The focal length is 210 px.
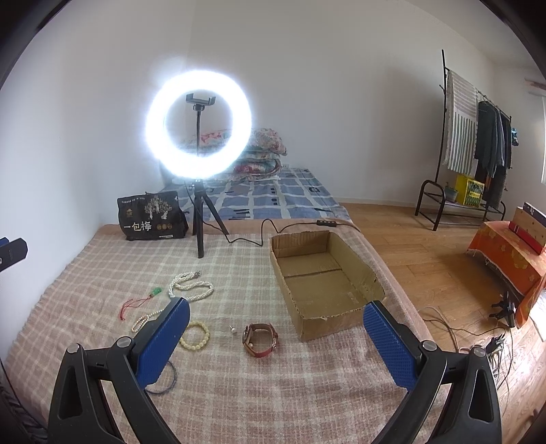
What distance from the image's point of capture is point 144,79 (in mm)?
736

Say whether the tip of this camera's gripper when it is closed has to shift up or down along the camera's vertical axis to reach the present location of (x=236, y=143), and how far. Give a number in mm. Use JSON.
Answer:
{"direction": "up", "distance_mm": 252}

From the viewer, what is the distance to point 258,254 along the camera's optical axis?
1.791 ft

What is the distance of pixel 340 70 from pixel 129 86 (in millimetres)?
1535

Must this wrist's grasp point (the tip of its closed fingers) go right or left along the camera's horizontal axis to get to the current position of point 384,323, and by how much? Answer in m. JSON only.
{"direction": "right", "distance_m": 0.049}

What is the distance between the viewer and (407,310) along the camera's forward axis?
35.3cm

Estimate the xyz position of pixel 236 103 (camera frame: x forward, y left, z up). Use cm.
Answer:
(39.2, 8.4, 29.4)

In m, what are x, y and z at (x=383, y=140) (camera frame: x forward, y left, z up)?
(1.563, -0.982, 0.868)

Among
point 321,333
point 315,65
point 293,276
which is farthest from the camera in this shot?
point 315,65

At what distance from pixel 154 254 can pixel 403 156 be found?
6.839ft

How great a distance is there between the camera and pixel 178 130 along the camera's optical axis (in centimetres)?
133.5

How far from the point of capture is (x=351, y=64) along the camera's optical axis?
4.015 ft

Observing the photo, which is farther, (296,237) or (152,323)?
(296,237)

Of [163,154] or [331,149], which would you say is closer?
[163,154]

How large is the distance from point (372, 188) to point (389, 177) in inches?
8.28

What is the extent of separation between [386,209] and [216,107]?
1742mm

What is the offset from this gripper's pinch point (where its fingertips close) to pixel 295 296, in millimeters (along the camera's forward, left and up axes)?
(278, -40, -81)

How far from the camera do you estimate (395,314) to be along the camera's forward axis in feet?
1.141

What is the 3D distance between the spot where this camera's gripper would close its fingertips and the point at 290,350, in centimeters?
23.0

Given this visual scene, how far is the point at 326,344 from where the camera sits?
311mm

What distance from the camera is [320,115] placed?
4.868 feet

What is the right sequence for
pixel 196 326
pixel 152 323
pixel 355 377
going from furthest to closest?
pixel 196 326 > pixel 355 377 > pixel 152 323

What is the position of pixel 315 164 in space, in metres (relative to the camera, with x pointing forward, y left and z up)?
(1.694, -0.349, 0.618)

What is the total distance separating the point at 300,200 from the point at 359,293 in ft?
2.104

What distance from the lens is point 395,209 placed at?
1780 millimetres

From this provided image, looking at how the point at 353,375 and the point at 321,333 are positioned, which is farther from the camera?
the point at 321,333

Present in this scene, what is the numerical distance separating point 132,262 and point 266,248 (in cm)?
38.7
